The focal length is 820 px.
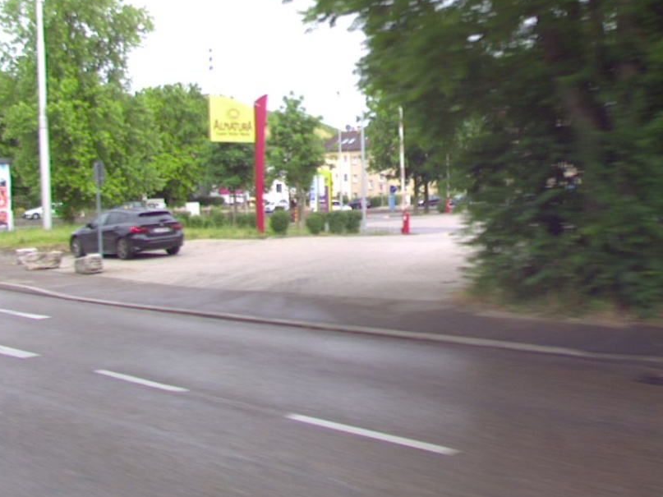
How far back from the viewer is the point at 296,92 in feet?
123

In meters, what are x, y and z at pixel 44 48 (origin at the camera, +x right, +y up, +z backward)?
(-15.28, 10.48, -44.78)

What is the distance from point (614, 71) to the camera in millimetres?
10070

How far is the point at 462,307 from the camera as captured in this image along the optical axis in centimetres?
1059

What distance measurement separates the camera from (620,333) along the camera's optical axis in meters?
8.56

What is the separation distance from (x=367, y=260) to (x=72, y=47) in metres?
32.6

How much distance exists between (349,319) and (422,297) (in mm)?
1531

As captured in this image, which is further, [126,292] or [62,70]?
[62,70]

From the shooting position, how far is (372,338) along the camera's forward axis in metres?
9.63

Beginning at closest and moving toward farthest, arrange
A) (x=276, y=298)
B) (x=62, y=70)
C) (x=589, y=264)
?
(x=589, y=264), (x=276, y=298), (x=62, y=70)

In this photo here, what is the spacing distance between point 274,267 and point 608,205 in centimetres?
1029

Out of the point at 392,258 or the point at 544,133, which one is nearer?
the point at 544,133

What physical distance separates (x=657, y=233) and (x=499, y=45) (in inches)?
124

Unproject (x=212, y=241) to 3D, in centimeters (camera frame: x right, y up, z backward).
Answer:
(-399, 27, -2823)

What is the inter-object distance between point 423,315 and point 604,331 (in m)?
2.58

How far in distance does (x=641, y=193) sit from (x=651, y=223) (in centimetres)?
82

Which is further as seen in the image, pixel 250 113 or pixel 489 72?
pixel 250 113

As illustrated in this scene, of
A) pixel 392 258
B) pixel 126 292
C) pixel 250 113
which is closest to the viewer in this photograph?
pixel 126 292

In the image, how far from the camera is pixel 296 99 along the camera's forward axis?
37.8m

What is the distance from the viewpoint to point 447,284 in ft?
44.2

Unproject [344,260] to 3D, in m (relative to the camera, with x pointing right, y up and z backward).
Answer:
(0.34, -0.27, -19.24)

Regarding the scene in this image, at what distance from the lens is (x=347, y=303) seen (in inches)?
472

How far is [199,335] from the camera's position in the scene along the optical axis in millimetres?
10287
